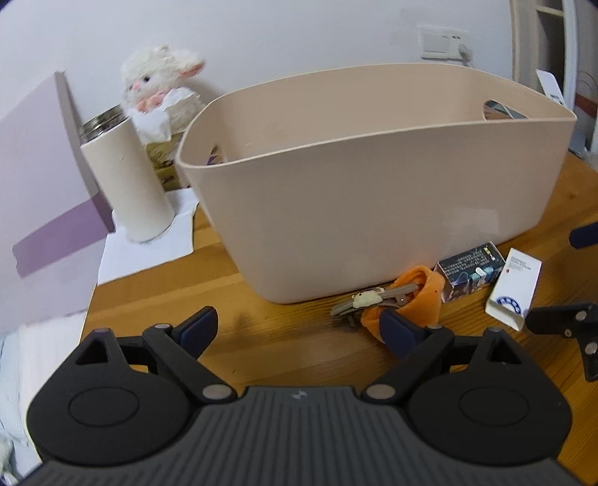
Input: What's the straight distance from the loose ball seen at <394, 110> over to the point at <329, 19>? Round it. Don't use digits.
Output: No loose ball in view.
Input: Please report the distance between the lens and the cream flask. Round it. Don't use digits.
Output: Twenty-five centimetres.
Input: Which sits closer to the camera, the point at <92, 95> or the point at <437, 245>, in this frame?
Output: The point at <437, 245>.
Input: Compute the depth of the point at <251, 421> in camera coordinates. Round it. Don't use digits.
Output: Five centimetres.
